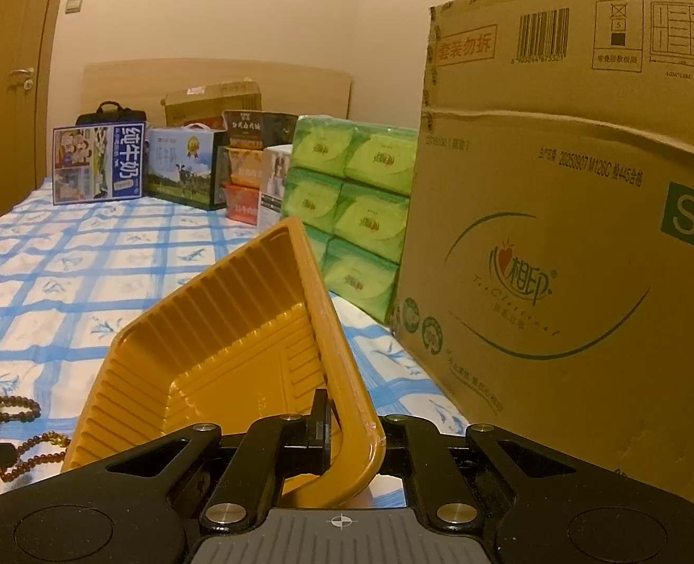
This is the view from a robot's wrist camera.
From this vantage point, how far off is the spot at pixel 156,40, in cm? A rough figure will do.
About 146 cm.
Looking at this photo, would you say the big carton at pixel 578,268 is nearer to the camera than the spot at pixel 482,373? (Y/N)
Y
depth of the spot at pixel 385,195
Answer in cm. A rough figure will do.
The depth is 50 cm.
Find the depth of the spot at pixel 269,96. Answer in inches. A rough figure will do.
About 68 in.
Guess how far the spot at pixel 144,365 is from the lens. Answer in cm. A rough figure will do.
33 cm from the camera.
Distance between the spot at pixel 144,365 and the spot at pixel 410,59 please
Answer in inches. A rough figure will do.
Close to 61 in.
